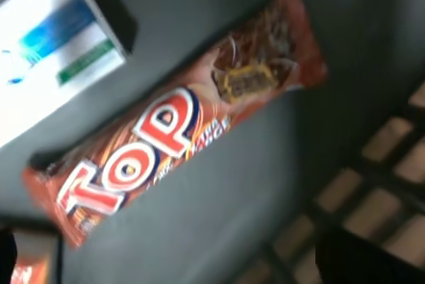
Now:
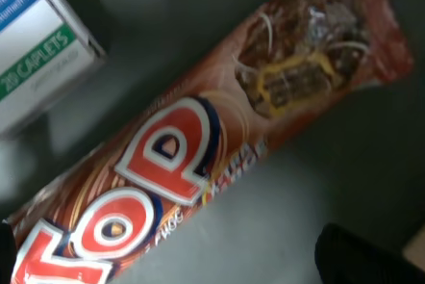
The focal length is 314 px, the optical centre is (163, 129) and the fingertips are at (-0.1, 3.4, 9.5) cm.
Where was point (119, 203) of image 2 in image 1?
[133, 152]
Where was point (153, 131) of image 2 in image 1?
[157, 107]
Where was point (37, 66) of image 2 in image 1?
[88, 63]
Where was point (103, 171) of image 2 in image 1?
[124, 130]
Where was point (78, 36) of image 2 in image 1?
[114, 45]
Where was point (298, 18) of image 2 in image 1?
[252, 42]
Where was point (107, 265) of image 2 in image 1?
[121, 195]
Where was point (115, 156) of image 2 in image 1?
[132, 121]
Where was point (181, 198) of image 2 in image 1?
[172, 152]
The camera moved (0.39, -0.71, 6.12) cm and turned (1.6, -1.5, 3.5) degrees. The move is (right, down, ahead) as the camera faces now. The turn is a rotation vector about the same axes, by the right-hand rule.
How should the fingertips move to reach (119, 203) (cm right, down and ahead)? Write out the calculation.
Match in image 1: (133, 152)
Lens distortion: small
Without the rotation = (133, 152) rotated by (-1.6, 1.5, -3.5) degrees = (143, 162)
Shift in y = 162 - 203 = -41 px
Pixels from centre = 162 - 129 = 33 px
Depth = (focal length * move down - pixels from centre * move ahead) / shift = (314 * (-0.71) - 33 * 6.12) / (-41) = (-222.94 - 201.96) / (-41) = -424.9 / (-41) = 10.4 cm
Right of the camera = (x - centre x) * depth / focal length = (119 - 163) * 10.4 / 314 = -1.5 cm
Down from the camera = (y - centre y) * depth / focal length = (203 - 129) * 10.4 / 314 = 2.5 cm
From the fingertips = (right, down, depth) - fingertips = (-1.5, 2.5, 10.4) - (-0.1, 3.4, 9.5) = (-1.4, -0.9, 0.9) cm
Between the fingers? maybe
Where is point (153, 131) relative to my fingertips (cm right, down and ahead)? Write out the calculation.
Match in image 1: (157, 107)
Lens distortion: small
Without the rotation = (157, 107) rotated by (-1.6, 1.5, -3.5) degrees = (164, 116)
Shift in y = 116 - 131 = -15 px
Pixels from centre = 116 - 129 = -13 px
Depth = (focal length * move down - pixels from centre * move ahead) / shift = (314 * (-0.71) - (-13) * 6.12) / (-15) = (-222.94 - (-79.56)) / (-15) = -143.38 / (-15) = 9.6 cm
Right of the camera = (x - centre x) * depth / focal length = (153 - 163) * 9.6 / 314 = -0.3 cm
Down from the camera = (y - centre y) * depth / focal length = (131 - 129) * 9.6 / 314 = 0.1 cm
From the fingertips = (right, down, depth) - fingertips = (-0.3, 0.1, 9.6) - (-0.1, 3.4, 9.5) = (-0.2, -3.3, 0.1) cm
Between the fingers? no
